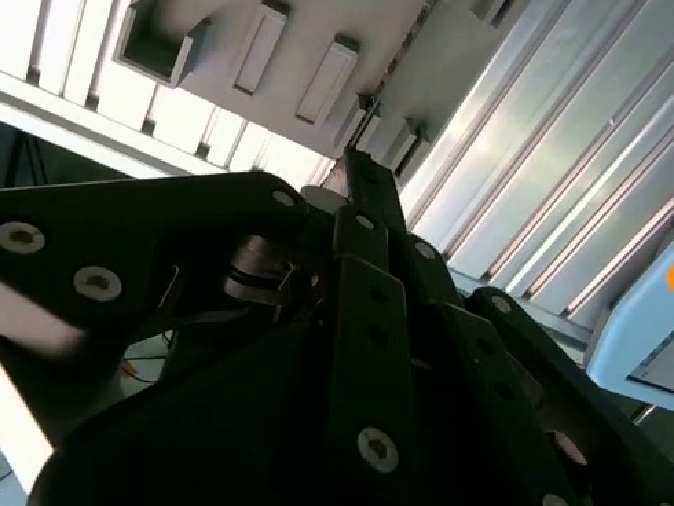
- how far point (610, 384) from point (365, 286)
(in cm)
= 41.5
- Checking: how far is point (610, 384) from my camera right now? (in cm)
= 44.2
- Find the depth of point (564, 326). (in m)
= 0.463
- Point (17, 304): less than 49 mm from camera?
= no
